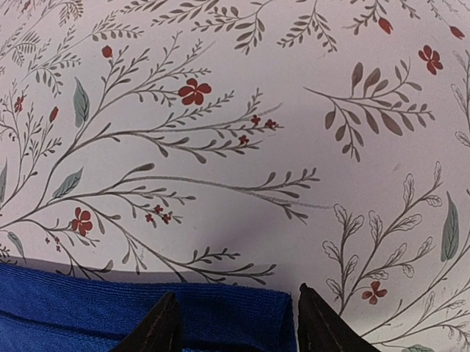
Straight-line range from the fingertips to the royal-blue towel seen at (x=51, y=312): 0.126 m.
